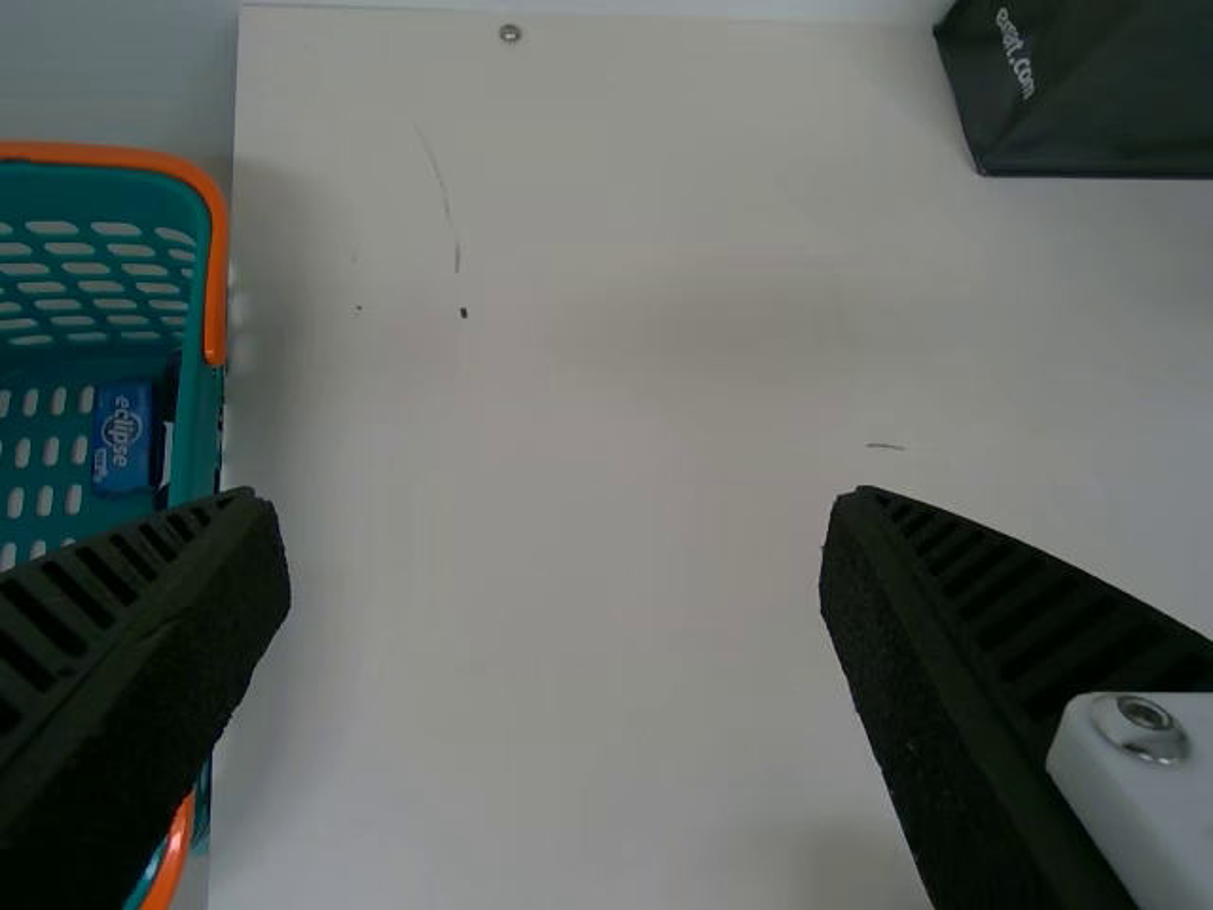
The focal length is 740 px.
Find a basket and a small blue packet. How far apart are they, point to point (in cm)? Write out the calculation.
Basket: pixel (110, 232), depth ≈ 41.5 cm
Small blue packet: pixel (124, 425), depth ≈ 48.6 cm
Gap across the image ≈ 11.5 cm
Depth gap = 48.6 - 41.5 = 7.1 cm
Distance = √(gap across the image² + depth gap²) = √(11.5² + 7.1²) = 13.5 cm
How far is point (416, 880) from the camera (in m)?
0.33
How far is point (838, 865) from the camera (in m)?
0.36
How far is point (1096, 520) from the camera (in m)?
0.43
